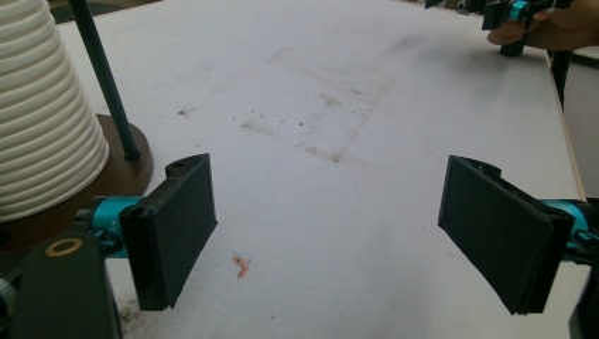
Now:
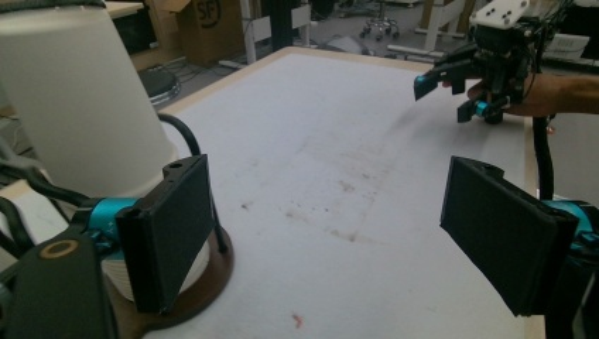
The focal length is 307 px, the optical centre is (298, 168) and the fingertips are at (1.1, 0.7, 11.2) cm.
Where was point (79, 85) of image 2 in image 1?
out of view
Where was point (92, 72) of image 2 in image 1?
out of view
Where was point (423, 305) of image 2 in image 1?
[443, 249]
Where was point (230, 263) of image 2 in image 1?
[143, 175]
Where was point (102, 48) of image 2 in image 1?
out of view
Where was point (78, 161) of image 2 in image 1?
out of view
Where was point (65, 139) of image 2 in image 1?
out of view
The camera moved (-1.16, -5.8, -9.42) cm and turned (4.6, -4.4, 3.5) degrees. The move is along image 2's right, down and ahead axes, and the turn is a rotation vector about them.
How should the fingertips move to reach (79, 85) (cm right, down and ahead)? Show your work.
In image 1: out of view, so can't triangulate
Depth by eye ≈ 14.4 cm
Right of the camera ≈ -10.4 cm
Down from the camera ≈ -4.0 cm
Offset = (right, down, depth) - fingertips = (-10.4, -4.0, 14.4) - (1.1, 0.7, 11.2) = (-11.5, -4.7, 3.2) cm
Between the fingers? no
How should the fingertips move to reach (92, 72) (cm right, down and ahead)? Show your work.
In image 1: out of view, so can't triangulate
Depth by eye ≈ 14.6 cm
Right of the camera = (x - centre x) · depth / focal length = (92 - 298) · 14.6 / 307 = -9.8 cm
Down from the camera = (y - centre y) · depth / focal length = (72 - 168) · 14.6 / 307 = -4.6 cm
Offset = (right, down, depth) - fingertips = (-9.8, -4.6, 14.6) - (1.1, 0.7, 11.2) = (-10.9, -5.3, 3.4) cm
Between the fingers? no
